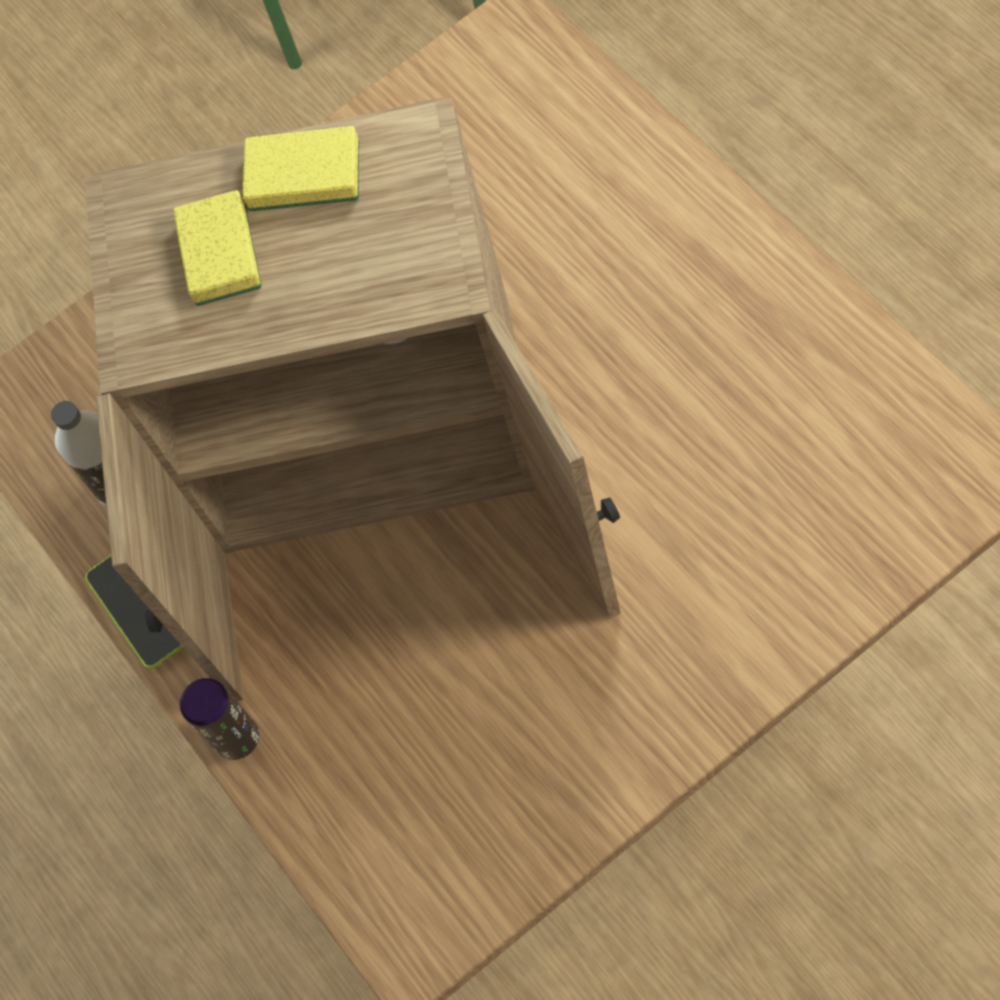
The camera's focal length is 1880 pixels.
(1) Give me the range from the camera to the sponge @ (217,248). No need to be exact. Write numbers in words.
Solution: One hundred eighty-four centimetres.
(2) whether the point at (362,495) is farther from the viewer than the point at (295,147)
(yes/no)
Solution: Yes.
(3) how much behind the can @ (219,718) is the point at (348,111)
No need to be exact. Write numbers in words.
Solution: Forty-six centimetres.
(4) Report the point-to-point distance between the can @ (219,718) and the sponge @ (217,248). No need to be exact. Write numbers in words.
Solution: Forty-nine centimetres.
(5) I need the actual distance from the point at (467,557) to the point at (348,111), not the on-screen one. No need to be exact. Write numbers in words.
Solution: Sixty-five centimetres.
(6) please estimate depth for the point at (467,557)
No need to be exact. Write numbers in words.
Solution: Two hundred fourteen centimetres.
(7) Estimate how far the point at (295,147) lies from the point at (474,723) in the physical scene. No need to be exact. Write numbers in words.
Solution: Sixty-five centimetres.
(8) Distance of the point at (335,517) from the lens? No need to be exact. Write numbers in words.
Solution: Two hundred seventeen centimetres.
